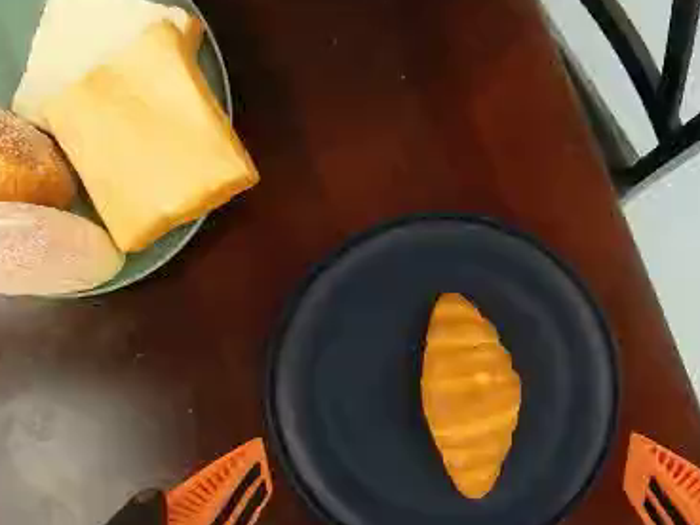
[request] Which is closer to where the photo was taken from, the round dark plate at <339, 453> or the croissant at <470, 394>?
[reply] Pretty sure it's the croissant.
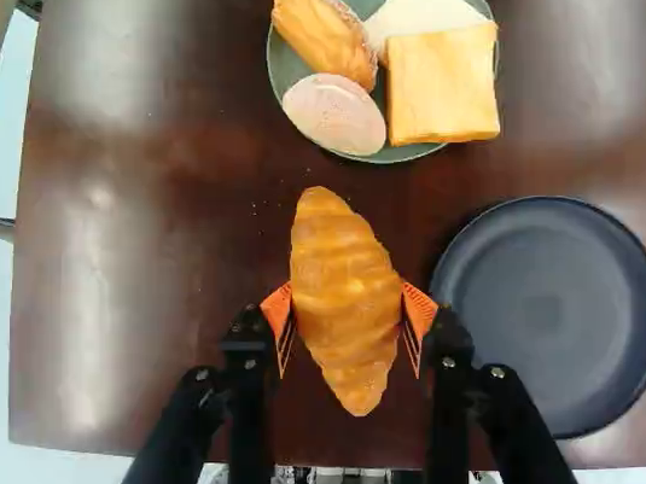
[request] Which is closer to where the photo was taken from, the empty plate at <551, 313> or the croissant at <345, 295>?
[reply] Pretty sure it's the croissant.
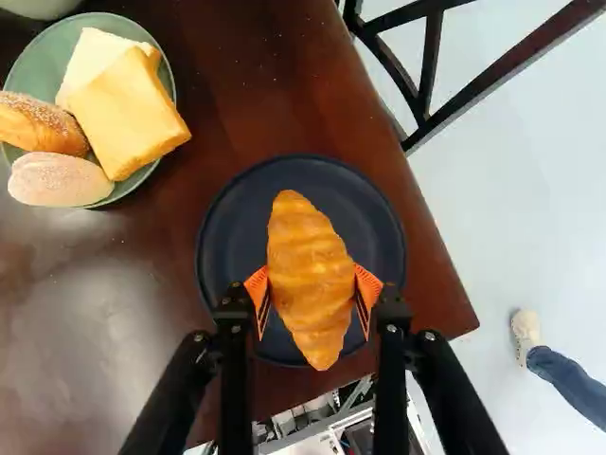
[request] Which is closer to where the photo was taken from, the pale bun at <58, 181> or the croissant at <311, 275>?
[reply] Pretty sure it's the croissant.
